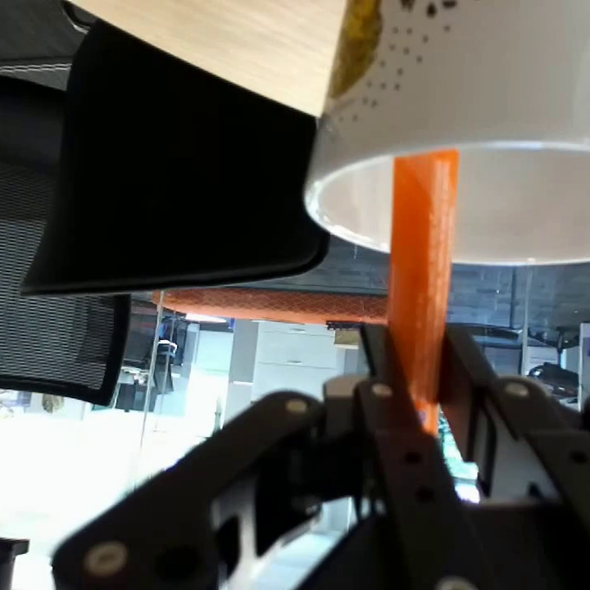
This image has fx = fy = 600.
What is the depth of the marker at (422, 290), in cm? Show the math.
Actual span ≈ 1.4 cm
Opposite edges: (388, 289), (447, 292)
Span in the image = sqrt((447 - 388)^2 + (292 - 289)^2) = 59 px
Distance = focal length * actual span / span in the image = 600 * 1.4 / 59 = 14.2 cm
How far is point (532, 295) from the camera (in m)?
4.190
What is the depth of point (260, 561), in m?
0.109
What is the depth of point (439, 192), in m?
0.141
